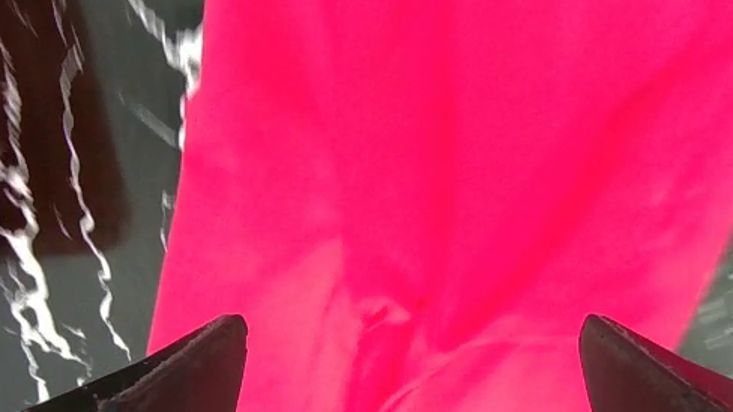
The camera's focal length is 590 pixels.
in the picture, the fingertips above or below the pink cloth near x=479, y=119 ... below
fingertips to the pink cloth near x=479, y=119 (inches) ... 4.2
